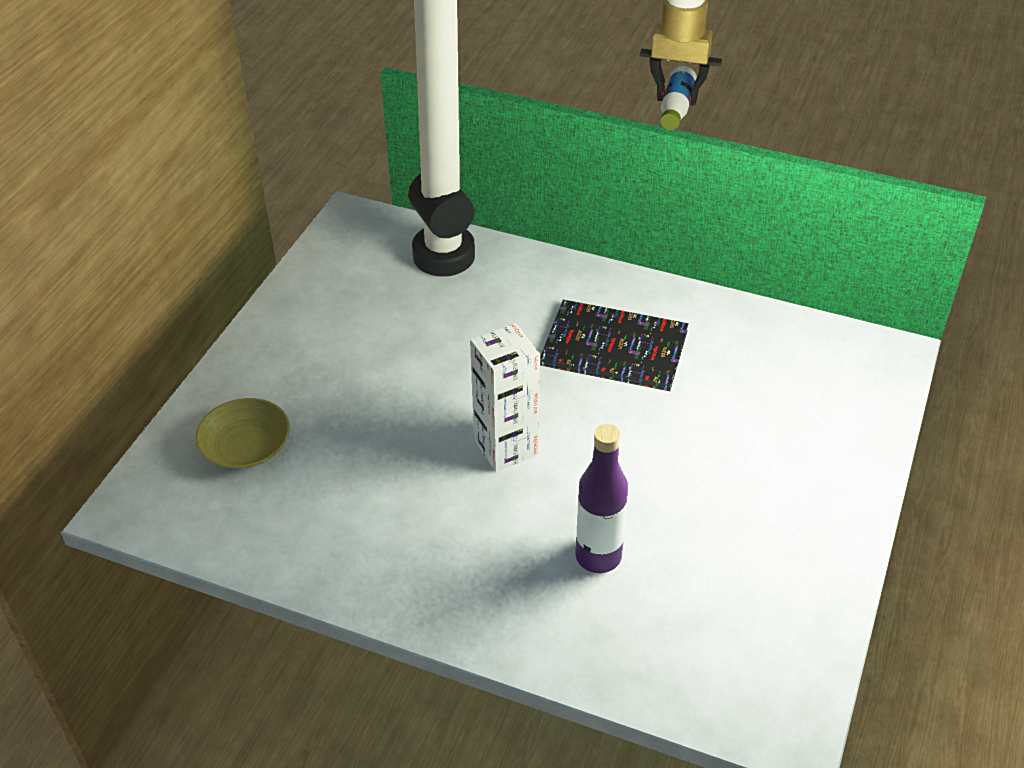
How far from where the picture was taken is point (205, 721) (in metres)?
2.337

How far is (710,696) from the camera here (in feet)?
4.945

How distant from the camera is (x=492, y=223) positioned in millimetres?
2403

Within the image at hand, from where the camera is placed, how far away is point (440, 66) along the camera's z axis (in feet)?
5.866

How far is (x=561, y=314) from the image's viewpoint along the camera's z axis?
1948 millimetres

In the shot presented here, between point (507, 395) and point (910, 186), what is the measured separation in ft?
2.622

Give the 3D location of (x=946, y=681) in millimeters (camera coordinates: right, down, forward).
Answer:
(805, 551, 2386)

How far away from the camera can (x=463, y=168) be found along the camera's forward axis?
7.671 feet

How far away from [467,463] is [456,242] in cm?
42.1

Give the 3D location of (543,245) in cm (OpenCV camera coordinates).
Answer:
(5.1, -22.5, 208.8)

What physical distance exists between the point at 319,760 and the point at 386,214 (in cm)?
96.8

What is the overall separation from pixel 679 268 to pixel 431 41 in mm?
731

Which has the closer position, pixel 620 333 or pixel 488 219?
pixel 620 333

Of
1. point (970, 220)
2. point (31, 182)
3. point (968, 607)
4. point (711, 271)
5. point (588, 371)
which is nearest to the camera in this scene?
point (31, 182)

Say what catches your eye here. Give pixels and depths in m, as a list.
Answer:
- box [505, 396]: 1.655 m

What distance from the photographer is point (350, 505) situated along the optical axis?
1.711 metres

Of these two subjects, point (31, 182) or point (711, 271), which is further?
point (711, 271)

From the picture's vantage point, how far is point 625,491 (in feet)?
5.059
